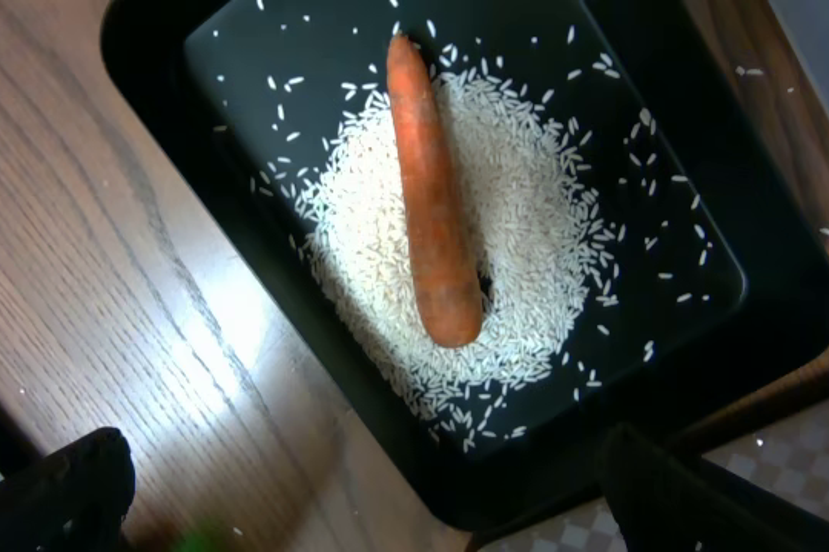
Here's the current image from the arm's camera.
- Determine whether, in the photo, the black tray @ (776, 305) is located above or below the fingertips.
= Above
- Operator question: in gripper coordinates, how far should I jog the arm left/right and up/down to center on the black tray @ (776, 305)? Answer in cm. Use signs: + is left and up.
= -18.2, -3.4
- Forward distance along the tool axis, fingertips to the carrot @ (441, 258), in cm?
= 12.2
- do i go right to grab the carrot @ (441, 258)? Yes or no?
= Yes
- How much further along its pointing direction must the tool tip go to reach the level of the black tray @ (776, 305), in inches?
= 4.7
